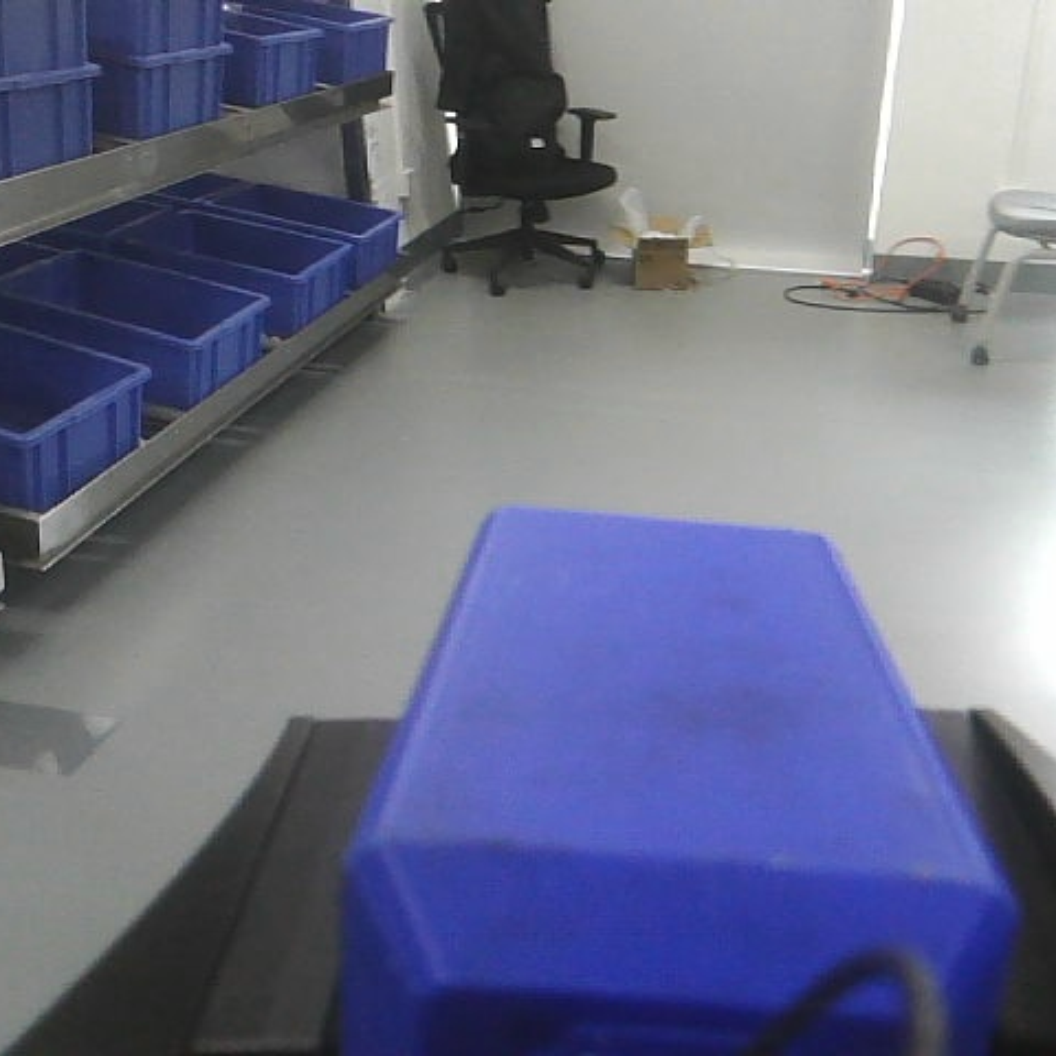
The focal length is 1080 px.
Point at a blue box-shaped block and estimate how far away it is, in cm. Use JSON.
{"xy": [665, 790], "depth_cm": 7.9}
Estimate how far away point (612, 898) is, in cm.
6.9
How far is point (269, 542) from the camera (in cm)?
218.4
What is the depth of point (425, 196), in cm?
403.6
